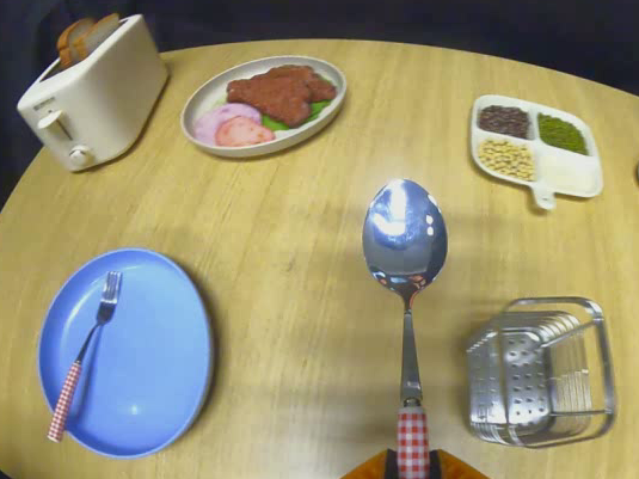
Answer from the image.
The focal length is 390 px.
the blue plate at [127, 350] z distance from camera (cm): 33
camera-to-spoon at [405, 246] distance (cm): 19
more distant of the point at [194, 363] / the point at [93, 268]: point at [93, 268]
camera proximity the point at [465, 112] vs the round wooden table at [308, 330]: round wooden table at [308, 330]
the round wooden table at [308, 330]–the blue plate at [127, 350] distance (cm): 18
